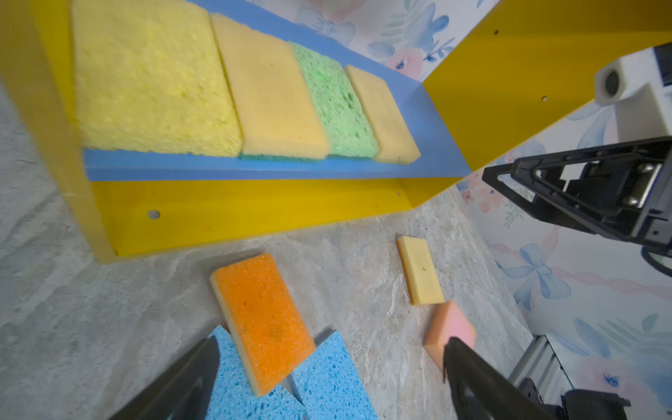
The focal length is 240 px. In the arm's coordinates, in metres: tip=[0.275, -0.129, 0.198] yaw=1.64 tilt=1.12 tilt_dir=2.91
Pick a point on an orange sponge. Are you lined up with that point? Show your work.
Orange sponge: at (274, 342)
Going straight down, the gripper lands at: (230, 366)
Offset right in the image ≈ 0.034 m
Offset up in the image ≈ 0.019 m
Image right, in the arm's axes = (cos(yaw), sin(yaw)) = (cos(1.64), sin(1.64)) = (-0.069, 0.998)
Image up, in the arm's axes = (-sin(yaw), cos(yaw)) = (-0.998, -0.069)
Move = offset right × image right + offset up × image up = 0.034 × (-0.069, 0.998) + 0.019 × (-0.998, -0.069) = (-0.021, 0.033) m
New position = tip + move = (0.275, -0.129) + (-0.021, 0.033) = (0.254, -0.096) m
Length of the move = √((-0.021)² + 0.033²) = 0.039 m
Lined up (within 0.02 m)? 0.039 ≥ 0.02, so no
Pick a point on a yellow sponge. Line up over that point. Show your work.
Yellow sponge: at (281, 124)
Going straight down, the gripper lands at: (230, 366)
Offset right in the image ≈ -0.027 m (as if seen from straight overhead; perspective puts the point's pixel right of the landing spot)
Offset up in the image ≈ 0.136 m
Image right, in the arm's axes = (cos(yaw), sin(yaw)) = (cos(1.64), sin(1.64)) = (-0.069, 0.998)
Image up, in the arm's axes = (-sin(yaw), cos(yaw)) = (-0.998, -0.069)
Move = offset right × image right + offset up × image up = -0.027 × (-0.069, 0.998) + 0.136 × (-0.998, -0.069) = (-0.134, -0.036) m
New position = tip + move = (0.275, -0.129) + (-0.134, -0.036) = (0.141, -0.165) m
Length of the move = √((-0.134)² + (-0.036)²) = 0.139 m
Already lined up (within 0.02 m)? 0.139 ≥ 0.02, so no
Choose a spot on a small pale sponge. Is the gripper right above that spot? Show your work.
Small pale sponge: at (425, 292)
Going straight down, the gripper lands at: (230, 366)
Offset right in the image ≈ 0.306 m
Offset up in the image ≈ 0.106 m
Image right, in the arm's axes = (cos(yaw), sin(yaw)) = (cos(1.64), sin(1.64)) = (-0.069, 0.998)
Image up, in the arm's axes = (-sin(yaw), cos(yaw)) = (-0.998, -0.069)
Move = offset right × image right + offset up × image up = 0.306 × (-0.069, 0.998) + 0.106 × (-0.998, -0.069) = (-0.127, 0.298) m
New position = tip + move = (0.275, -0.129) + (-0.127, 0.298) = (0.148, 0.169) m
Length of the move = √((-0.127)² + 0.298²) = 0.324 m
Lined up (within 0.02 m)? 0.324 ≥ 0.02, so no
